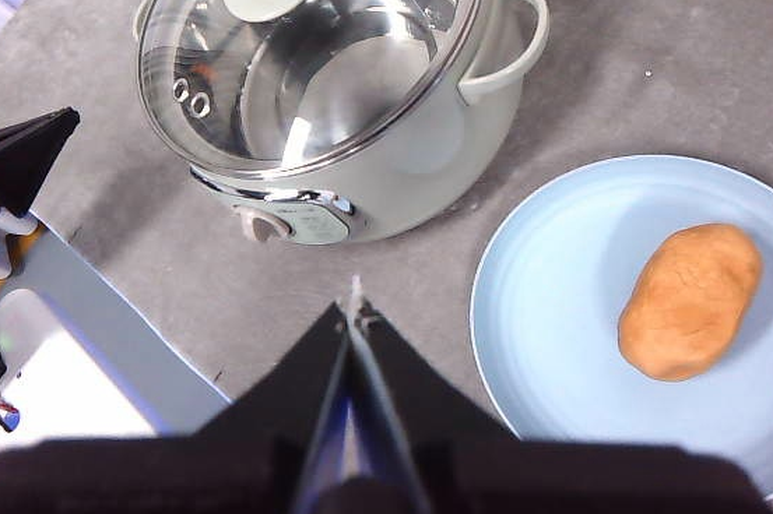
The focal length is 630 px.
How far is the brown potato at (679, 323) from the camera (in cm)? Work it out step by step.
True size: about 8.9 cm
Endpoints: (654, 377), (725, 225)
Apparent size = sqrt((725 - 654)^2 + (377 - 225)^2) = 168 px
Distance from the camera = focal length * true size / apparent size = 630 * 8.9 / 168 = 33.4 cm
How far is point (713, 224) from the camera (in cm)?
34.3
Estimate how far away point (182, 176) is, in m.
0.567
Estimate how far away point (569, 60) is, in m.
0.462
